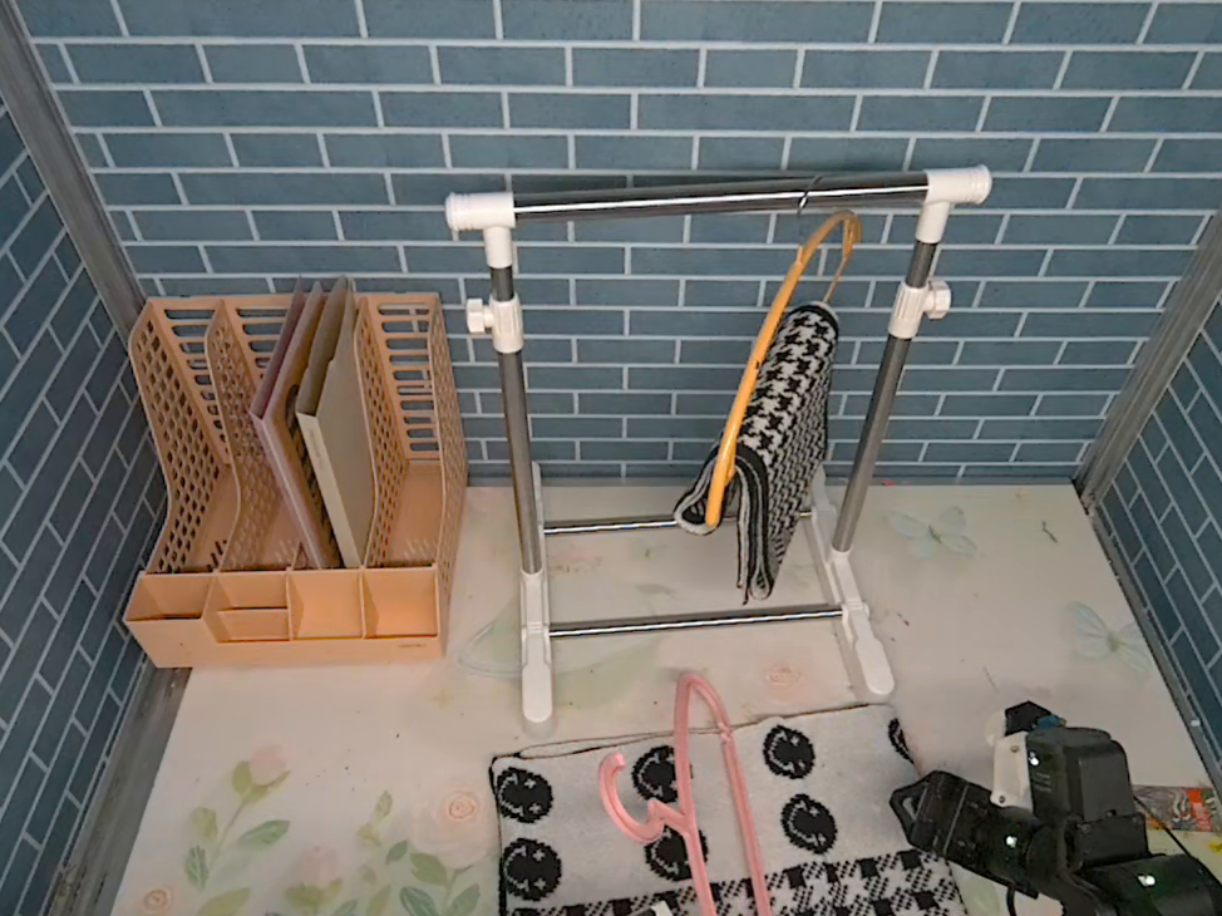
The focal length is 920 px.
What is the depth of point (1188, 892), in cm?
57.8
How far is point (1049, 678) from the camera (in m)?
1.051
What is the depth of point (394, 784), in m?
0.968
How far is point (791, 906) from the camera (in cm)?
85.3
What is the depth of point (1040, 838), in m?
0.686
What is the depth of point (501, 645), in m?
1.079
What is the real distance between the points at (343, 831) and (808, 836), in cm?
46.0
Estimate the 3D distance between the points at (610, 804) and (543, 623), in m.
0.344
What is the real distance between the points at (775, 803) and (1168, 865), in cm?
38.1
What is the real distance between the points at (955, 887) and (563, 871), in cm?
37.0
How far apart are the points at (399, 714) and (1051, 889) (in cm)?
65.7
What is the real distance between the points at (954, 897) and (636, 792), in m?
0.313
